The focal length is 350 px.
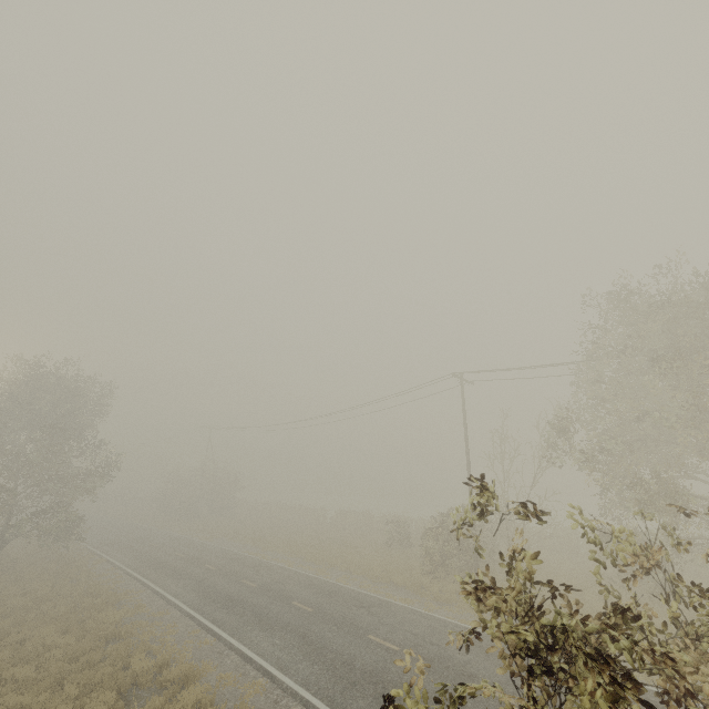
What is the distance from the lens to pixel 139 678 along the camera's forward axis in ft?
36.7

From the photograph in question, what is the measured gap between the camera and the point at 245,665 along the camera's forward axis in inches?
476

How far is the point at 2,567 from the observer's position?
24.4 m

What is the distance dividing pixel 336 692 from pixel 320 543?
68.7 feet

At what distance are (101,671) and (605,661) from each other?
592 inches

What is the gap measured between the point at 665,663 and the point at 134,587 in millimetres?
25316

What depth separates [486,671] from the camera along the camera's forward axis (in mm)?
10984

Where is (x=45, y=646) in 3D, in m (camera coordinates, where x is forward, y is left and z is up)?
(12.80, 11.14, -10.54)

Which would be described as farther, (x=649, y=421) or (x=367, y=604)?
(x=649, y=421)

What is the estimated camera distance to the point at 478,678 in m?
10.6

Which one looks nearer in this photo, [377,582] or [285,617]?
[285,617]

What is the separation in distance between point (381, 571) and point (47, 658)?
16.3 meters

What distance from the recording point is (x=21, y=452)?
2269 centimetres

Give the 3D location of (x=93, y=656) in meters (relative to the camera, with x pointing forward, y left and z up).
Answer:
(11.99, 8.83, -10.21)

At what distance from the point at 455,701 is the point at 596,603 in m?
18.4

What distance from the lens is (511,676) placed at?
3830mm

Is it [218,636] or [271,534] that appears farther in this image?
[271,534]

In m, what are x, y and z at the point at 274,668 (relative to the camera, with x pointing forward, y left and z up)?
(11.62, 2.63, -10.29)

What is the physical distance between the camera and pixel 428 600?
57.4 feet

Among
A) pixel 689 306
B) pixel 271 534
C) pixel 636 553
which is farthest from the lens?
pixel 271 534

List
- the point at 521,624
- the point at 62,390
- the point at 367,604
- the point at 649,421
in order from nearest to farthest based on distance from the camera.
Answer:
the point at 521,624, the point at 367,604, the point at 649,421, the point at 62,390
